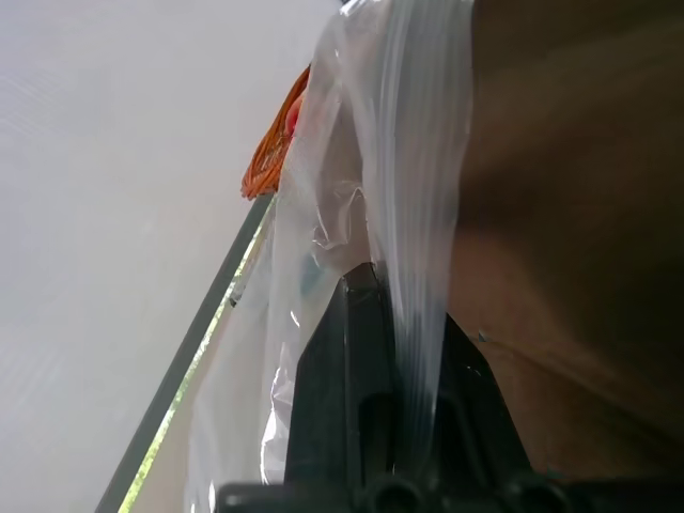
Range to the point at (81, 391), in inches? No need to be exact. Close to 23 inches.
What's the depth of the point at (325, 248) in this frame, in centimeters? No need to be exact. I'd say 11 centimeters.
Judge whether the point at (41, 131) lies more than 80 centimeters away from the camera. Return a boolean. false
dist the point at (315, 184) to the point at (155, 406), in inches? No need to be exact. Roughly 27 inches in a straight line.
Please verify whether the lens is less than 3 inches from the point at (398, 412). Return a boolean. true
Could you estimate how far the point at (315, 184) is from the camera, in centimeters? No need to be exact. 11 centimeters.
